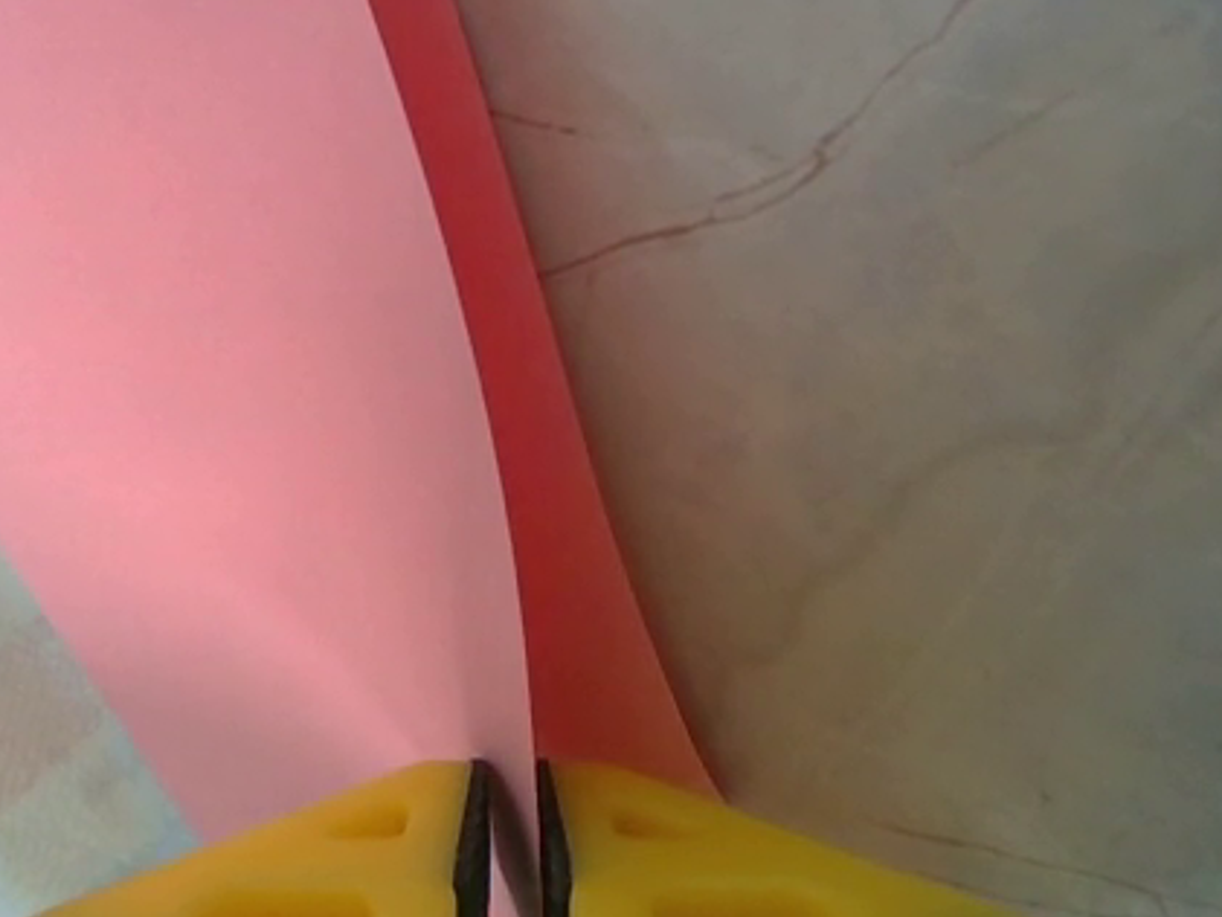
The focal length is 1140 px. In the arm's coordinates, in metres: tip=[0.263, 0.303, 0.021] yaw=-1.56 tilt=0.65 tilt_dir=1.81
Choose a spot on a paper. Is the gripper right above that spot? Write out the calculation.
Paper: pixel (103, 210)
Where the gripper would land: (509, 817)
Offset right in the picture ≈ -0.044 m
Offset up in the picture ≈ 0.040 m
Picture right, in the arm's axes = (cos(yaw), sin(yaw)) = (cos(-1.56), sin(-1.56)) = (0.011, -1.000)
Picture up, in the arm's axes = (-sin(yaw), cos(yaw)) = (1.000, 0.011)
Move = offset right × picture right + offset up × picture up = -0.044 × (0.011, -1.000) + 0.040 × (1.000, 0.011) = (0.040, 0.044) m
Target = tip + move = (0.263, 0.303) + (0.040, 0.044) = (0.303, 0.347) m
Length of the move = √(0.040² + 0.044²) = 0.059 m
Lined up (within 0.02 m)? 0.059 ≥ 0.02, so no
